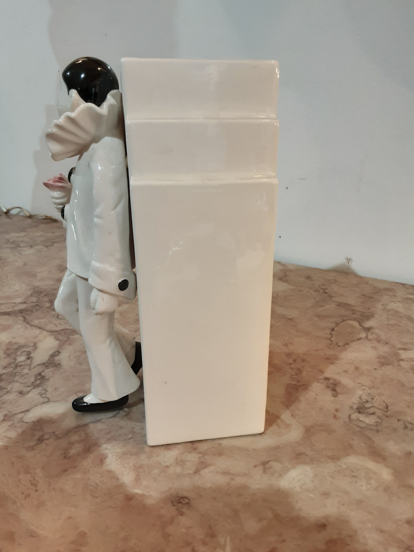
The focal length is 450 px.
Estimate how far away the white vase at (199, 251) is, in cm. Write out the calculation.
Edge pixels: (199, 59), (199, 440)
True size ≈ 33.5 cm
Size in the image = 440 - 59 = 381 px
Depth = focal length · true size / size in the image = 450 · 33.5 / 381 = 39.6 cm
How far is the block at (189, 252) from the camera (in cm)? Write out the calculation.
Edge pixels: (199, 60), (199, 439)
True size ≈ 33.3 cm
Size in the image = 439 - 60 = 379 px
Depth = focal length · true size / size in the image = 450 · 33.3 / 379 = 39.5 cm
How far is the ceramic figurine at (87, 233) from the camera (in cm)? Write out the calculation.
Edge pixels: (75, 58), (104, 410)
True size ≈ 29.9 cm
Size in the image = √((104 - 75)² + (410 - 58)²) = 353 px
Depth = focal length · true size / size in the image = 450 · 29.9 / 353 = 38.1 cm
